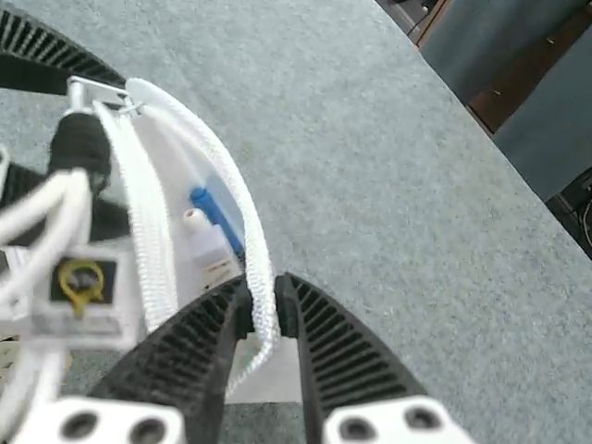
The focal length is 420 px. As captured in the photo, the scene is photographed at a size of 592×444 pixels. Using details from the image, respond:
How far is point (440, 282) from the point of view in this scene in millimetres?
419

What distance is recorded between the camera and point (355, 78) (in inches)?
19.72

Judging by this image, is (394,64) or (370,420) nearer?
(370,420)

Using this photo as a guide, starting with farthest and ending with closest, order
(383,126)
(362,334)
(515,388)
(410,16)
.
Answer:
1. (410,16)
2. (383,126)
3. (515,388)
4. (362,334)

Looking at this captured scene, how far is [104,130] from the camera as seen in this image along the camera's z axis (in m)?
0.164

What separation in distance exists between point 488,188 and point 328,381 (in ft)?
1.482

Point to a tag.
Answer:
[83, 283]

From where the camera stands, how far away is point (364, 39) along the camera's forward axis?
20.88 inches

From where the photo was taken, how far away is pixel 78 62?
16.3 cm

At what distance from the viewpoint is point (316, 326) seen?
111mm

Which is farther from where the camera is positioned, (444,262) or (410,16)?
(410,16)

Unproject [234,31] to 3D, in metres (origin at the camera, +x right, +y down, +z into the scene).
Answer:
(-0.065, -0.214, 0.488)

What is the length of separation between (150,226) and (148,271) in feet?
0.052

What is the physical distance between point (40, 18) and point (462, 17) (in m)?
0.754

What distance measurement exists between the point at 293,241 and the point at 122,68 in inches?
9.87

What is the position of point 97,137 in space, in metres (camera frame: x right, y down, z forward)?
(-0.073, -0.030, 0.160)

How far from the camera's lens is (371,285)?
0.401 metres

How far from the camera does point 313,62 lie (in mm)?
496
